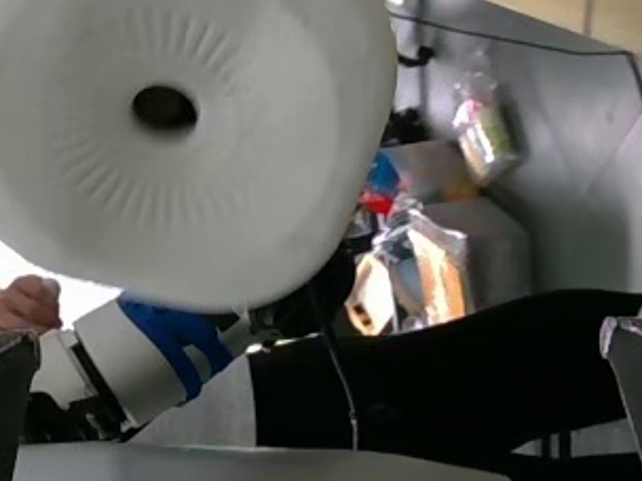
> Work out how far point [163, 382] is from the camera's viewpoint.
Roughly 0.374 meters from the viewpoint.
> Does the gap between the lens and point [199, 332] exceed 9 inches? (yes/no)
yes
